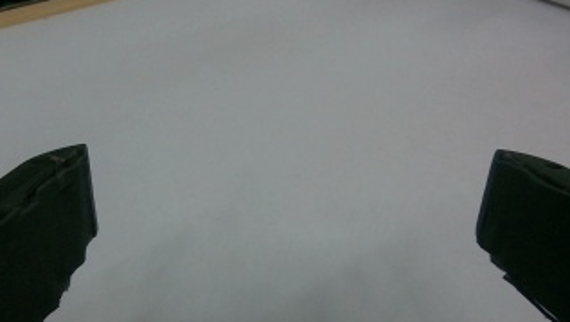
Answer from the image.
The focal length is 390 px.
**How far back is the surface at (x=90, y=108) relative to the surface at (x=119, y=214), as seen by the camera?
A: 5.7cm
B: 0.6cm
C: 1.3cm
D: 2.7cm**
A

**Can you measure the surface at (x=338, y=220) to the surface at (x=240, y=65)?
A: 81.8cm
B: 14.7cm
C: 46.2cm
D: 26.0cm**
B

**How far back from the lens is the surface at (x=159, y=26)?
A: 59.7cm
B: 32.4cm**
B

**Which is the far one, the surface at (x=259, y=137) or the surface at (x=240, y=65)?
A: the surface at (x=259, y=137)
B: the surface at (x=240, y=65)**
B

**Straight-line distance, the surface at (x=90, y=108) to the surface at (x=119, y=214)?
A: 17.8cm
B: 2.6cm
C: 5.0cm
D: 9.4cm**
D

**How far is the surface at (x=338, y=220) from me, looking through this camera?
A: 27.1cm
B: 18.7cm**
B

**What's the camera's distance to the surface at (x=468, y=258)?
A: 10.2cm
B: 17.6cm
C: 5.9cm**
B

